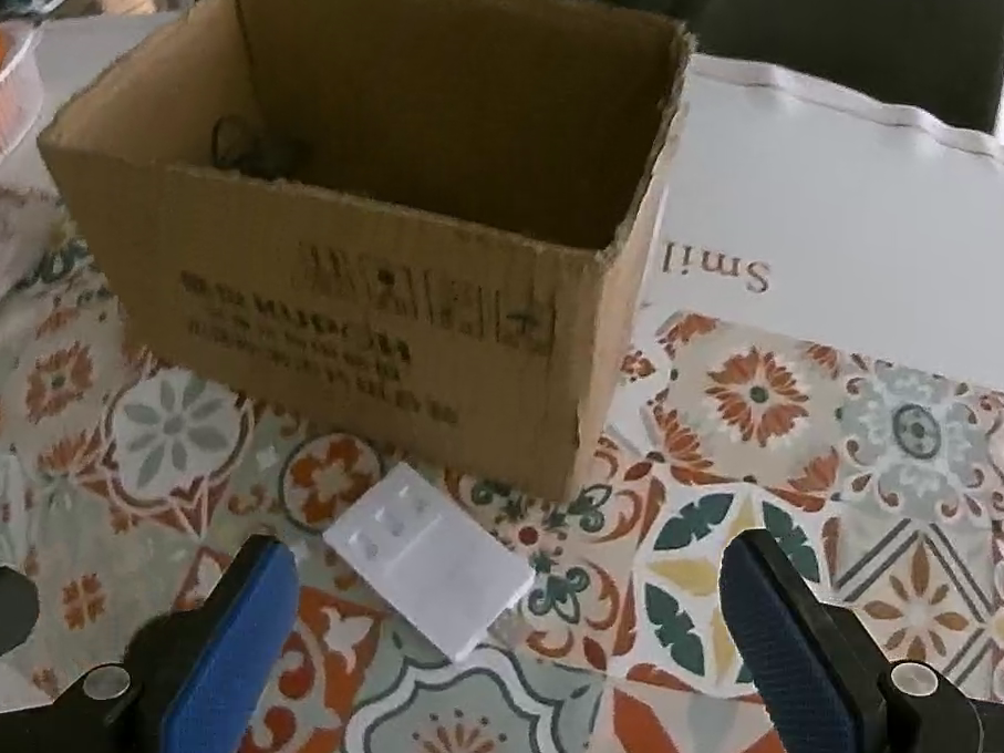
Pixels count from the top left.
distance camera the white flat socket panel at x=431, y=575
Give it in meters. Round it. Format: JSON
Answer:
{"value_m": 0.26}
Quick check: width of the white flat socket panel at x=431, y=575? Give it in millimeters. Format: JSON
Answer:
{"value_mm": 49}
